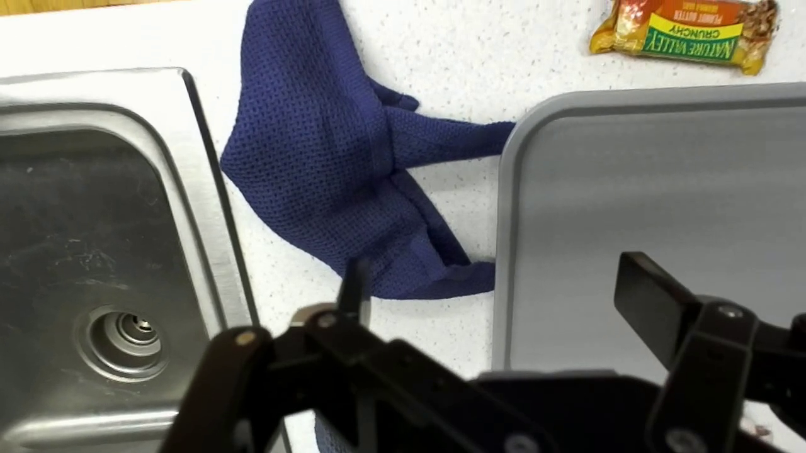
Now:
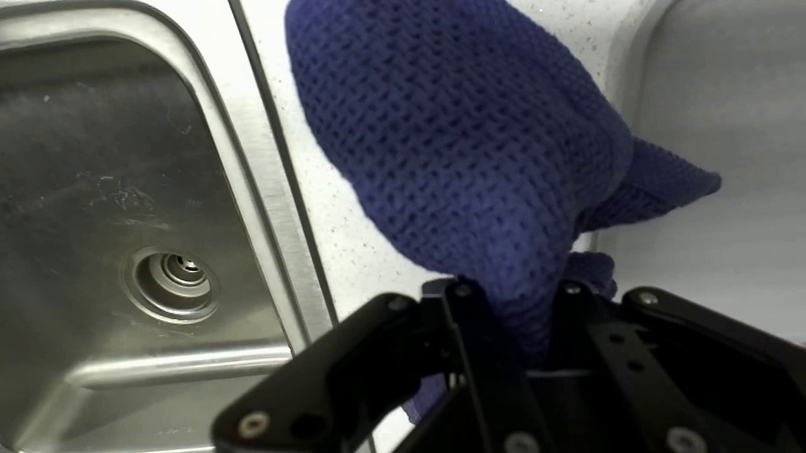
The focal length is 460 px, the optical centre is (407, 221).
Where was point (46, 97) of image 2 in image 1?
[30, 168]
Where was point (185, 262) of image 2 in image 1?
[139, 321]
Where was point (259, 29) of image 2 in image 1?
[217, 132]
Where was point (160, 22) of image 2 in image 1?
[137, 122]
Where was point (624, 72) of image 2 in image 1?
[502, 178]
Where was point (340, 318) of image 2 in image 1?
hidden
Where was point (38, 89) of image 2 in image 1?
[24, 162]
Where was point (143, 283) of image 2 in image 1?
[96, 341]
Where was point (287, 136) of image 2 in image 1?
[235, 214]
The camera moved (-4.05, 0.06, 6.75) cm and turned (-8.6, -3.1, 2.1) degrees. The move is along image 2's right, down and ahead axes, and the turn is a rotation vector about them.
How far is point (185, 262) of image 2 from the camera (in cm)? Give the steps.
Same point in image 1: (139, 321)
Lens distortion: small
With the camera's turn undone = (139, 321) rotated by (8.6, 3.1, -2.1) degrees = (179, 257)
Shift in x = 179 − 185 = -6 px, too small to triangulate
Depth by eye ≈ 57.3 cm
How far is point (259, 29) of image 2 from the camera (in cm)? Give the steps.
Same point in image 1: (217, 132)
Lens distortion: small
With the camera's turn undone = (217, 132) rotated by (8.6, 3.1, -2.1) degrees = (234, 67)
Shift in y = 67 − 29 = 38 px
Pixels from centre = 67 − 221 = -154 px
Depth = (focal length × move down − pixels from centre × move ahead) ÷ shift = (460 × 0.06 − (-154) × 6.75) ÷ 38 = (27.6 − (-1039.5)) ÷ 38 = 1067.1 ÷ 38 = 28.1 cm
